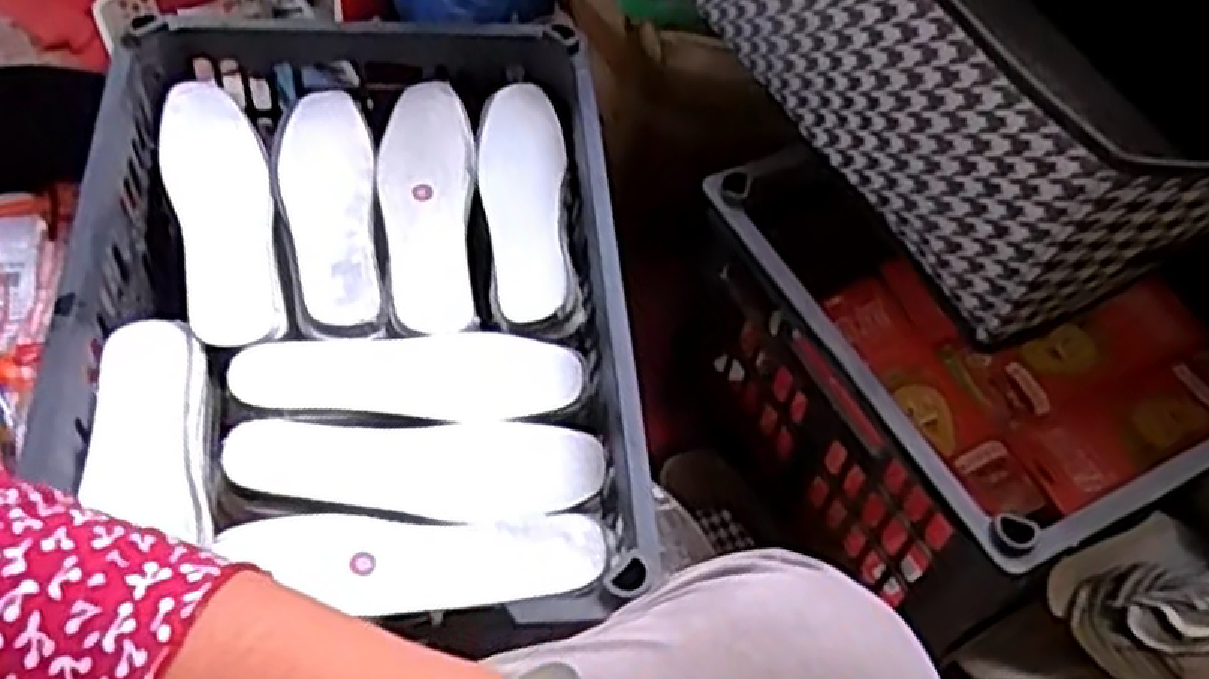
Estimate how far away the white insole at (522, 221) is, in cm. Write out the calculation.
Edges: (517, 82), (537, 329)
Actual span ~ 17.8 cm
Span in pixels = sqrt((537 - 517)**2 + (329 - 82)**2) = 248 px
Focal length ~ 1120 px
Distance from the camera = focal length * actual span / span in pixels = 1120 * 17.8 / 248 = 80.4 cm
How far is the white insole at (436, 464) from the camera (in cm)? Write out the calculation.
Edges: (221, 469), (606, 474)
Actual span ~ 23.4 cm
Span in pixels = sqrt((606 - 221)**2 + (474 - 469)**2) = 385 px
Distance from the camera = focal length * actual span / span in pixels = 1120 * 23.4 / 385 = 68.1 cm
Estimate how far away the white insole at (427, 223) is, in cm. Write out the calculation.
Edges: (423, 82), (429, 334)
Actual span ~ 18.0 cm
Span in pixels = sqrt((429 - 423)**2 + (334 - 82)**2) = 252 px
Distance from the camera = focal length * actual span / span in pixels = 1120 * 18.0 / 252 = 80.0 cm
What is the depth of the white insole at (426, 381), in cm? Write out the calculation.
Edges: (225, 377), (586, 377)
Actual span ~ 23.4 cm
Span in pixels = 586 - 225 = 361 px
Distance from the camera = focal length * actual span / span in pixels = 1120 * 23.4 / 361 = 72.6 cm
